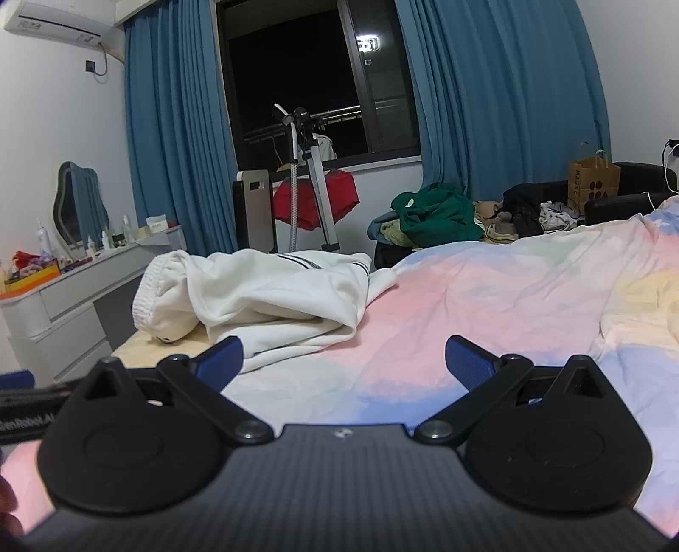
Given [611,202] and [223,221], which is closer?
[611,202]

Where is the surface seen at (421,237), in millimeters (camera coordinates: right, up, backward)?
(338, 133, -1373)

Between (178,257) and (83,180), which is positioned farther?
(83,180)

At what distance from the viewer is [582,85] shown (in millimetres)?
1329

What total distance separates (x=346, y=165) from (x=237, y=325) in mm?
1526

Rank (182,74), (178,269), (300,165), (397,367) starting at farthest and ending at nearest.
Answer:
1. (182,74)
2. (300,165)
3. (178,269)
4. (397,367)

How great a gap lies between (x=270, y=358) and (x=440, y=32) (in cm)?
188.8

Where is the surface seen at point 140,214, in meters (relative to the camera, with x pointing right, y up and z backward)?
(-1.462, 0.376, -1.887)

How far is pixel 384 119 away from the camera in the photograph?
182.6 cm

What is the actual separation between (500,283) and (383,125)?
162.0cm

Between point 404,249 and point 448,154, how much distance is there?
633 mm

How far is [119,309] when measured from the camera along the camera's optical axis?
5.282ft

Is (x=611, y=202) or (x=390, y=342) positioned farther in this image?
(x=611, y=202)

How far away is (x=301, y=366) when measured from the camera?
1.393ft

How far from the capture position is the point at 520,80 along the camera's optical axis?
4.633ft

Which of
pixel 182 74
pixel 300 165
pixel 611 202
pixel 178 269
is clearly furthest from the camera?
pixel 182 74

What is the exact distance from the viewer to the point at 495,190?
1.66m

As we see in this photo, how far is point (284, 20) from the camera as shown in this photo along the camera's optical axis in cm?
175.3

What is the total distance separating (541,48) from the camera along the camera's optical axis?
1298mm

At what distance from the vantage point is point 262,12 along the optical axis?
173.5 centimetres

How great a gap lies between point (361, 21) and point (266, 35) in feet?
2.37

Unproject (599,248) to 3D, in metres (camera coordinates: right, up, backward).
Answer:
(0.542, 0.039, -0.509)

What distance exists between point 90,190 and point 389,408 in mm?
2066
